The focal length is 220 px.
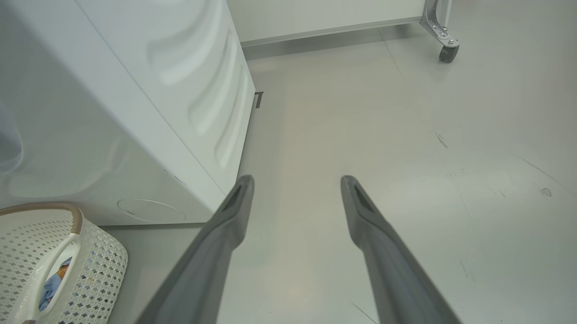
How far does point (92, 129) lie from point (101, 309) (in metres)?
0.32

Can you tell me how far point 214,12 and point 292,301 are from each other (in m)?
0.58

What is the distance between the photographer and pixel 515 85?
1.822ft

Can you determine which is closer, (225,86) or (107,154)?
(107,154)

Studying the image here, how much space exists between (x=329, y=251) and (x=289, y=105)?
1.540 ft

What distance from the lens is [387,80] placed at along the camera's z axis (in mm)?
678

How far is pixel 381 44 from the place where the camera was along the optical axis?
2.728ft

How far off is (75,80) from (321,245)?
39.8cm

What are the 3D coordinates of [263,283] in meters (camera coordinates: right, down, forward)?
(-0.042, 0.185, 0.401)

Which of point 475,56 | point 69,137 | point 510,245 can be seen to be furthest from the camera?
point 475,56

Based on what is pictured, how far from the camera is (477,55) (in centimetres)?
67.3

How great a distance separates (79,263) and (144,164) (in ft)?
0.68

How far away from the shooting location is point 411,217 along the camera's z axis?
0.40m

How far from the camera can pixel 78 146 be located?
256 millimetres

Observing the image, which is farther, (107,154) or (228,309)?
(228,309)

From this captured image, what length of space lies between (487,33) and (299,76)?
0.69 metres

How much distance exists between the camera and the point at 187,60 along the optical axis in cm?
34.4

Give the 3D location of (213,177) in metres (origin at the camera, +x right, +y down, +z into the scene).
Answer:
(-0.132, -0.007, 0.404)

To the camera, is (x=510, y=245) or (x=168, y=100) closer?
(x=168, y=100)

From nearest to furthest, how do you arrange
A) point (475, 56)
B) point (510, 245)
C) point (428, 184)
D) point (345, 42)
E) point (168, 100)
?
1. point (168, 100)
2. point (510, 245)
3. point (428, 184)
4. point (475, 56)
5. point (345, 42)

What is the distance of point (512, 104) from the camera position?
517 mm

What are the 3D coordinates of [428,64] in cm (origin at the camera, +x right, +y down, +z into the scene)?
(45.3, -37.1, 68.7)

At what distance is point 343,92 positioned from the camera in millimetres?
683
